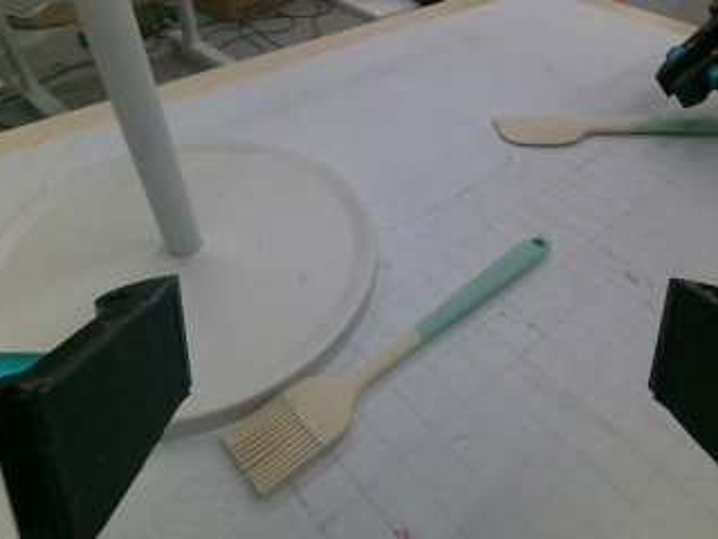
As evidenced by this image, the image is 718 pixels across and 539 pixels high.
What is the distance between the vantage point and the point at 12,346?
0.219 m

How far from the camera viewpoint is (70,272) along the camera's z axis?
0.819ft

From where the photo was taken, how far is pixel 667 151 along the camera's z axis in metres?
0.355

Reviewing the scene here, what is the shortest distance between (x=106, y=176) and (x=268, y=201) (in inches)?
4.19

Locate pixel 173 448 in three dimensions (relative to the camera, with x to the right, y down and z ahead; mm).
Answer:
(-75, 72, 198)

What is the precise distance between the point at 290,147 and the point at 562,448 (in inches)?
10.18

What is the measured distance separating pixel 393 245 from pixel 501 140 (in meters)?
0.144

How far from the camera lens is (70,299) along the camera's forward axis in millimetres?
238

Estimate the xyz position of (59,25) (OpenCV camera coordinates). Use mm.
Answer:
(-1240, -1010, 2016)

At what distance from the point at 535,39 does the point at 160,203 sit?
0.436 m

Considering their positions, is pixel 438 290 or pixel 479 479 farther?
pixel 438 290

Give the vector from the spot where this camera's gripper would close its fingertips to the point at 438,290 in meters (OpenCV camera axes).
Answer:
(0.030, 0.005, 0.146)

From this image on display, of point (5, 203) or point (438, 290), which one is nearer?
point (438, 290)

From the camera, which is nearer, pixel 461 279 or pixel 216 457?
pixel 216 457

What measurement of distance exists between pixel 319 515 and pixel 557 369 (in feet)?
0.410

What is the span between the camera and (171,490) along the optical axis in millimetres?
187

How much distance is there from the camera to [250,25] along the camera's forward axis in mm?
2091

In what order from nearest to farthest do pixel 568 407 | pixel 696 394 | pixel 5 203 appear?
pixel 696 394 → pixel 568 407 → pixel 5 203

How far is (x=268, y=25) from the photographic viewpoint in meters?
2.096

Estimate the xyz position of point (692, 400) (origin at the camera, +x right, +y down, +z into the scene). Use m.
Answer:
(0.060, 0.024, 0.085)

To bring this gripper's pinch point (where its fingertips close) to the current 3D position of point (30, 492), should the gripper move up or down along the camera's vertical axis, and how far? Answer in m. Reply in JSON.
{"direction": "down", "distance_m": 0.019}

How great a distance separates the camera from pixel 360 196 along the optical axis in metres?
0.297

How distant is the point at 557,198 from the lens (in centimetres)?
31.3

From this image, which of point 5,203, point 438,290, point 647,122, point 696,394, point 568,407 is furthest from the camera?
point 647,122

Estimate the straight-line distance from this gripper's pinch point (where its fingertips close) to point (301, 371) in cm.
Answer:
11.5

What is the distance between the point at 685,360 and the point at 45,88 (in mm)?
1895

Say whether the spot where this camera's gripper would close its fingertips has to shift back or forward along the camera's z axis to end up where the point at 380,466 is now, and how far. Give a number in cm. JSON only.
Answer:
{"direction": "forward", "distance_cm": 8.2}
